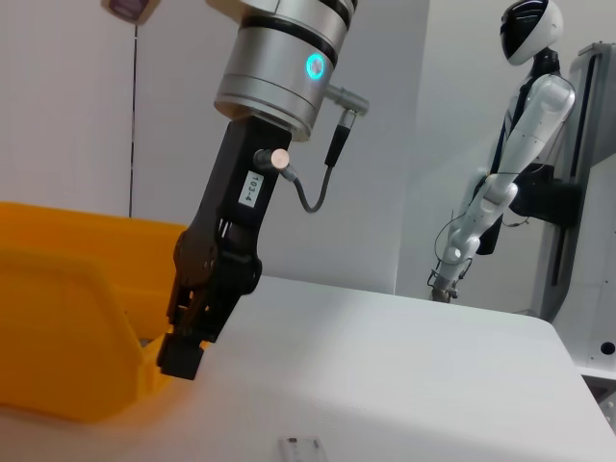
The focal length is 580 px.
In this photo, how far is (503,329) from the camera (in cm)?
67.8

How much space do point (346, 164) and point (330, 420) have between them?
1.413ft

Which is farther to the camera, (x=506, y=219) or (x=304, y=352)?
(x=506, y=219)

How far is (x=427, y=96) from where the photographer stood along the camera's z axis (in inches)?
91.45

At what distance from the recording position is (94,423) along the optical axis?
1.308ft

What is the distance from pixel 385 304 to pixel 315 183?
0.641 feet

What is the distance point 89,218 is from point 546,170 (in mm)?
1729

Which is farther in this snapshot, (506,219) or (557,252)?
(506,219)

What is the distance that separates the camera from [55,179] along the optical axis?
0.686m

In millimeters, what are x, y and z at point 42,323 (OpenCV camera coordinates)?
(-165, 58, 378)

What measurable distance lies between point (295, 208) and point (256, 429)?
44.4 centimetres

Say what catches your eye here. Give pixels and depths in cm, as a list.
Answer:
- yellow trash can (57, 327): 37.6 cm

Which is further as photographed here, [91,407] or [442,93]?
[442,93]

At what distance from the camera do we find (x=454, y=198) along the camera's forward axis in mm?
2354

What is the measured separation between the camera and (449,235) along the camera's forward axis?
1984mm

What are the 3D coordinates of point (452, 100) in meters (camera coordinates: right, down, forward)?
(0.588, -0.518, 2.292)

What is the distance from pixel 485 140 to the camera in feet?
7.469

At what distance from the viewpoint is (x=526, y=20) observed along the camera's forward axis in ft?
6.167
